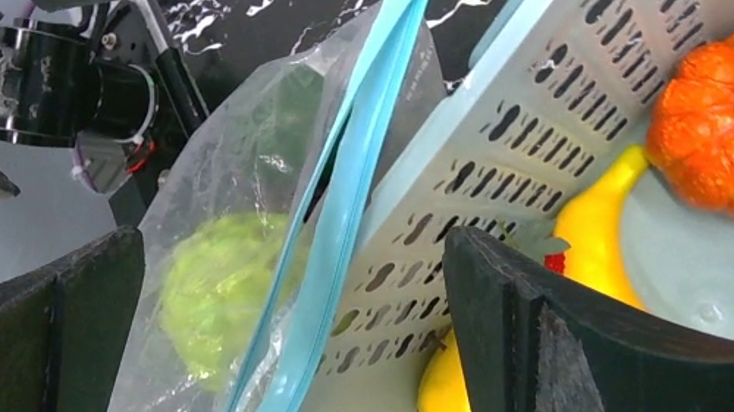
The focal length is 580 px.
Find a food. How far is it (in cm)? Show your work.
Position in the image: (721, 135)
Endpoints: (720, 41), (720, 210)
Size in the image = 210 - 41 = 169 px
Physical size ~ 6.8 cm
Depth = focal length * physical size / size in the image = 580 * 6.8 / 169 = 23.3 cm
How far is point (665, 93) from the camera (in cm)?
23.8
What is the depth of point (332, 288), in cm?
17.5
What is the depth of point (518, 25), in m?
0.15
